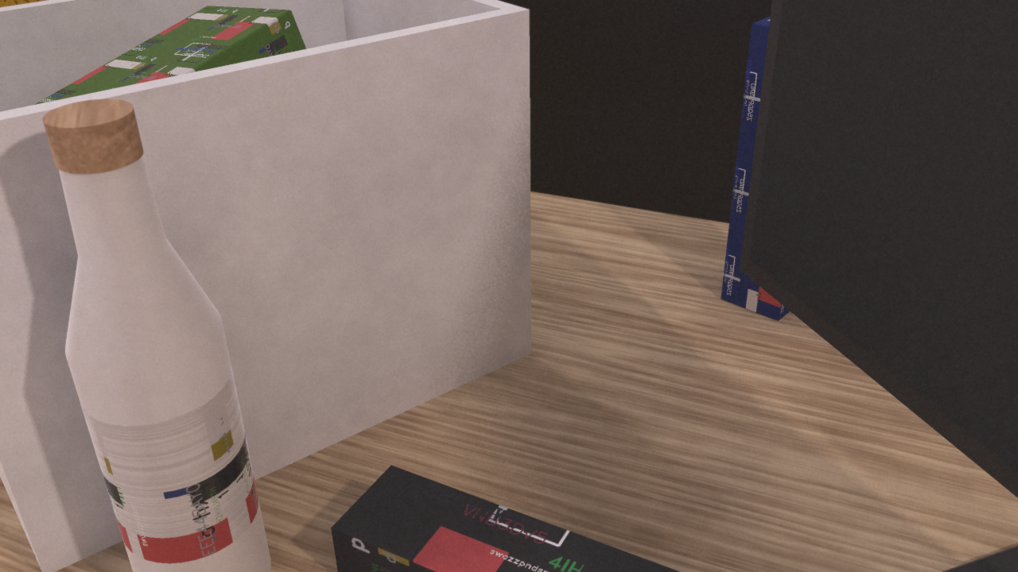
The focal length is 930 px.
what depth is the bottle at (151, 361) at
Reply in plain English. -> From where the picture was taken, the bottle at (151, 361) is about 0.35 m away.
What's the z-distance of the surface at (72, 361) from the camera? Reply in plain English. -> The surface at (72, 361) has a depth from the camera of 0.36 m.
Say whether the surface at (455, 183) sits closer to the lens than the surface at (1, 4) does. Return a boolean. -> True
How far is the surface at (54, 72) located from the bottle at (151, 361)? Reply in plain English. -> Taking depth into account, the surface at (54, 72) and the bottle at (151, 361) are 0.27 m apart.
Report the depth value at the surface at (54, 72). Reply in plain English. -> From the look of it, the surface at (54, 72) is 0.54 m from the camera.
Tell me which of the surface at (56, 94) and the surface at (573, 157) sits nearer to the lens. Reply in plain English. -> From the camera's viewpoint, the closer of the surface at (56, 94) and the surface at (573, 157) is the surface at (56, 94).
